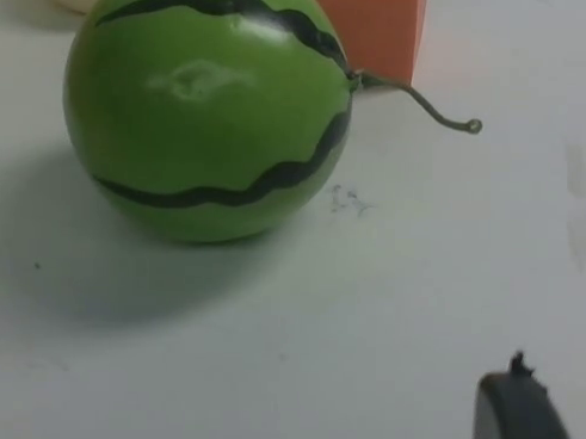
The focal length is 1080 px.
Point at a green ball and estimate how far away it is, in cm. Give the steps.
Pixel: (209, 80)
Edge pixels: (93, 179), (322, 12)
Size in pixels = sqrt((322 - 93)**2 + (179 - 12)**2) = 283 px
Actual size ~ 7.0 cm
Distance from the camera = focal length * actual size / size in pixels = 1080 * 7.0 / 283 = 26.7 cm
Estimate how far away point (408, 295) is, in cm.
27.8
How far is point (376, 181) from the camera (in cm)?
31.0
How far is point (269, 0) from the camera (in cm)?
25.5
